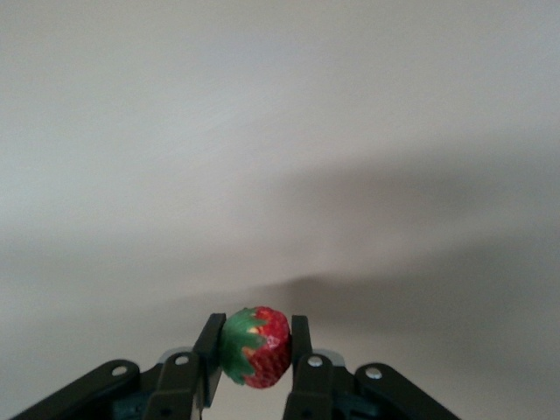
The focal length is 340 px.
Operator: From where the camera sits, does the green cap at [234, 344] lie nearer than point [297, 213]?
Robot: yes
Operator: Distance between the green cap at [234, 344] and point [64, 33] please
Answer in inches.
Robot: Between the green cap at [234, 344] and point [64, 33], the distance is 7.9 inches.
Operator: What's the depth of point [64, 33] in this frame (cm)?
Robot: From where the picture was taken, point [64, 33] is about 19.5 centimeters away.
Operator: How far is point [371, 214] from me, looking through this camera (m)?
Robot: The depth of point [371, 214] is 0.191 meters.
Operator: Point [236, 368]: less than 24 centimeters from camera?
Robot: yes
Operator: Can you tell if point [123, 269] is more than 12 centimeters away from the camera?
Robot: yes
